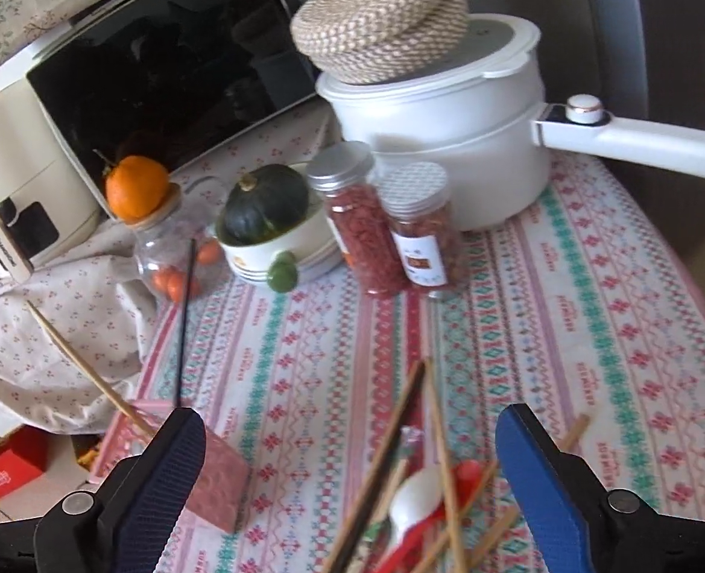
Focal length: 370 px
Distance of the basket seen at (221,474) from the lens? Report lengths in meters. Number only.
0.315
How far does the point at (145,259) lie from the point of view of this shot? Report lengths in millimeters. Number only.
512
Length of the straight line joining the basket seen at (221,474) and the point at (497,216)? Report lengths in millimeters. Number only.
354
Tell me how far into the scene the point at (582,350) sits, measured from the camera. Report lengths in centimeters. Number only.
32.1
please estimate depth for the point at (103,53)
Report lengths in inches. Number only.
17.2
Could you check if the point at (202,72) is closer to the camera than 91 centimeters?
Yep.
